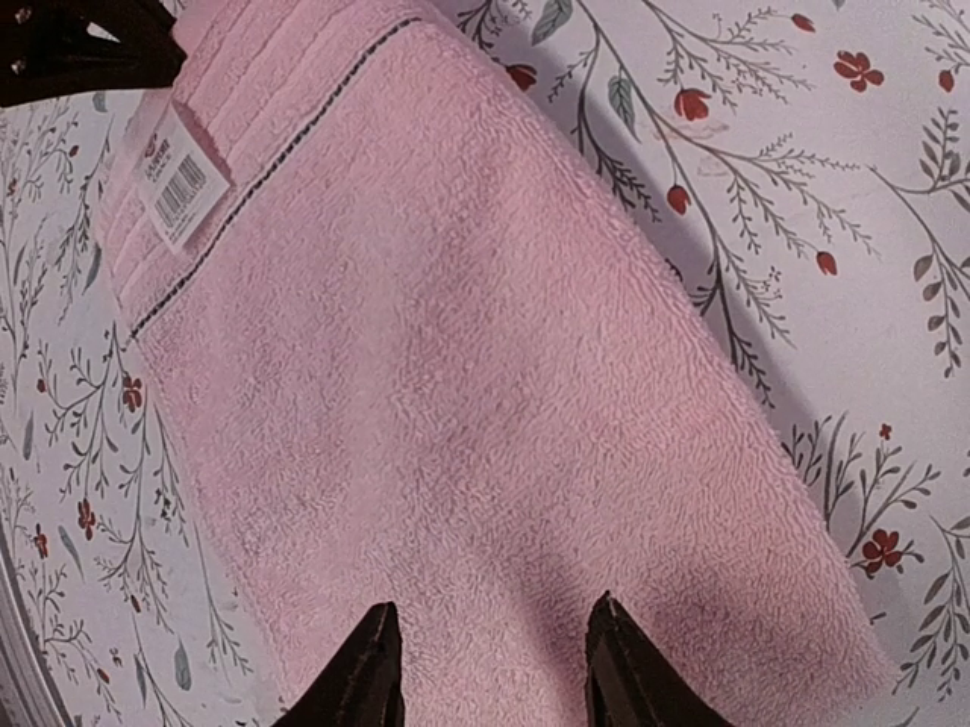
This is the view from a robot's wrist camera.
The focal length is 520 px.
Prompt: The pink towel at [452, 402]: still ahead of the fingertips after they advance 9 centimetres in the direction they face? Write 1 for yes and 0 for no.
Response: 0

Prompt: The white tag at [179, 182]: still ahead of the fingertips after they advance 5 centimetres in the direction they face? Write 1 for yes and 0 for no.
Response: 1

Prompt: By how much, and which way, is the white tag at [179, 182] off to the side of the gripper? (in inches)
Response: left: 4.1

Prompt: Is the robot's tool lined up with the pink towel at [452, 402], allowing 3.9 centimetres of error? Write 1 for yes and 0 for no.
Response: 1

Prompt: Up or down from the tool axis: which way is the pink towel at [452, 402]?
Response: up

